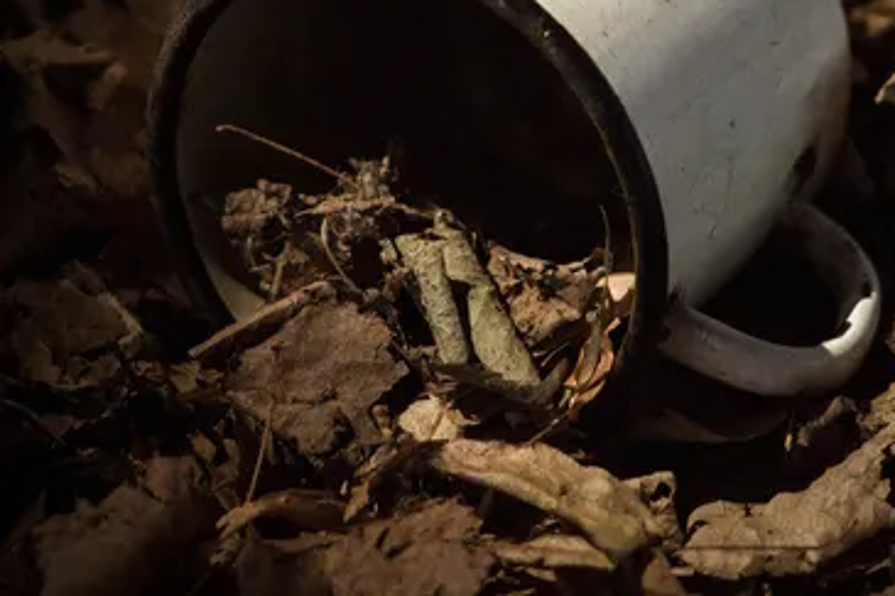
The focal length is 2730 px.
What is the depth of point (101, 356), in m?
0.41
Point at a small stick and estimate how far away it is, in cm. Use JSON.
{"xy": [258, 322], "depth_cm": 41.3}
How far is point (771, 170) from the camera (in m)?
0.42
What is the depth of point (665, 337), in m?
0.40
